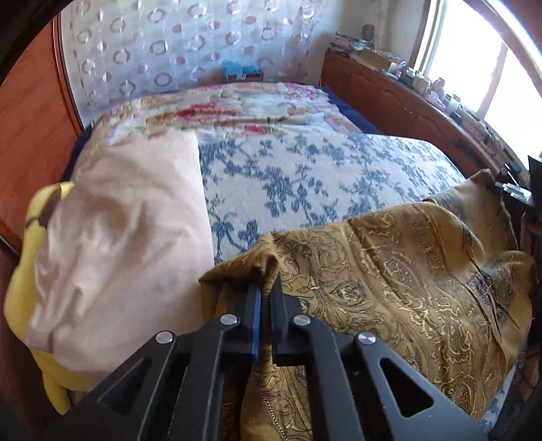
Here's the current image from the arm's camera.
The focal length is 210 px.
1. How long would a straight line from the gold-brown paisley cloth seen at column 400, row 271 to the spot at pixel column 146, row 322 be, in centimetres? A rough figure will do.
18 centimeters
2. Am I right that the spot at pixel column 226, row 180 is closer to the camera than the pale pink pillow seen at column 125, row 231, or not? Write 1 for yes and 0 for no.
0
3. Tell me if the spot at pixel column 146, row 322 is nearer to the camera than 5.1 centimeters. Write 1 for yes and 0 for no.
0
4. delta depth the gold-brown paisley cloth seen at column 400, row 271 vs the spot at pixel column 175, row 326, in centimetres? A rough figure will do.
4 centimeters
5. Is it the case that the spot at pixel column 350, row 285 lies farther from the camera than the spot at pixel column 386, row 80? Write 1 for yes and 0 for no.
0
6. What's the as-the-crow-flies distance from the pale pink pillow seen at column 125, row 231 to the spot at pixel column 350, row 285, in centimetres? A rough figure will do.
16 centimeters
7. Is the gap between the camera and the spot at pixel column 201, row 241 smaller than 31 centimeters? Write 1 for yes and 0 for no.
1
